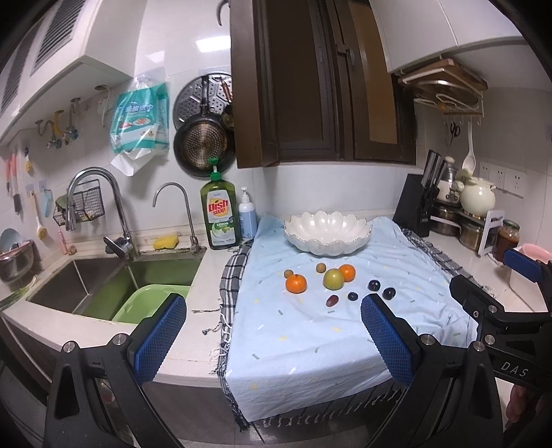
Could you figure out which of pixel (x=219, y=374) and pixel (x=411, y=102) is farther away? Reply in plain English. Between pixel (x=219, y=374) and pixel (x=411, y=102), the object deeper in the scene is pixel (x=411, y=102).
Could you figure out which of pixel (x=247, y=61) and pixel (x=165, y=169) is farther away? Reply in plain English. Between pixel (x=247, y=61) and pixel (x=165, y=169), the object deeper in the scene is pixel (x=165, y=169).
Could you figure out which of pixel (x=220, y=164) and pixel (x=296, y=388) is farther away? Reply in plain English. Between pixel (x=220, y=164) and pixel (x=296, y=388), the object deeper in the scene is pixel (x=220, y=164).
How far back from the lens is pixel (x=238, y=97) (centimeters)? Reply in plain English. The camera sees pixel (x=238, y=97) at a depth of 39.2 cm.
